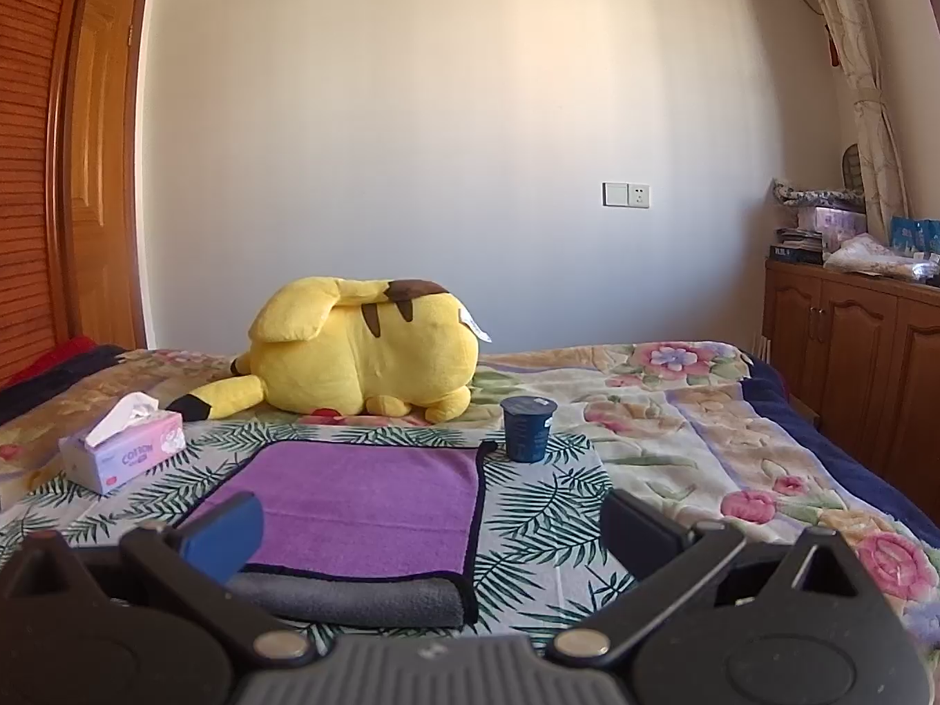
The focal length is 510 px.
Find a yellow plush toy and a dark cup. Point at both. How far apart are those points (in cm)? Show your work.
Yellow plush toy: at (383, 347), depth ≈ 79.2 cm
Dark cup: at (525, 412), depth ≈ 57.9 cm
Difference across the image ≈ 20.2 cm
Depth difference = 79.2 − 57.9 = 21.3 cm
Total distance = √(difference across the image² + depth difference²) = √(20.2² + 21.3²) = 29.4 cm
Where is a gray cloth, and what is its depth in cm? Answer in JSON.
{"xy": [429, 599], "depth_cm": 32.5}
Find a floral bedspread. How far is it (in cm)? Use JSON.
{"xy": [675, 434], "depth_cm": 68.7}
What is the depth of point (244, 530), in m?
0.11
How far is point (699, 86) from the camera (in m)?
1.45
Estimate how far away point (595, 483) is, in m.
0.53
